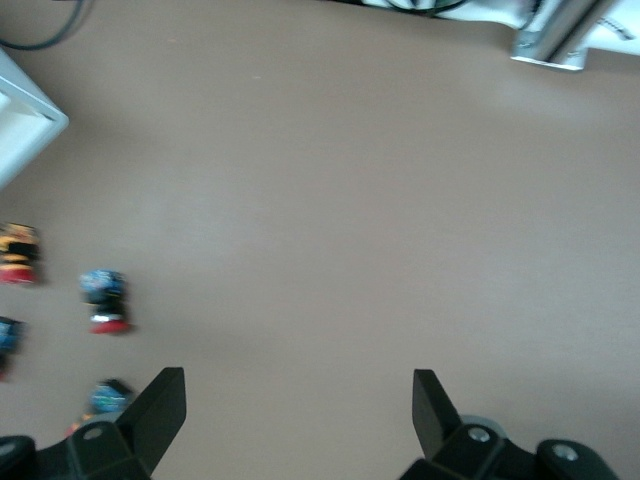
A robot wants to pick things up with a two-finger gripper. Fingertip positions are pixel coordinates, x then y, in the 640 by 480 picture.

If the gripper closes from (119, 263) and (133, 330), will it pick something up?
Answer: No

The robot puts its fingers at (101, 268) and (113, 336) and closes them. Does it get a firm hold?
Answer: Yes

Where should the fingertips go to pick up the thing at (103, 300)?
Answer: [[88, 305], [128, 297]]

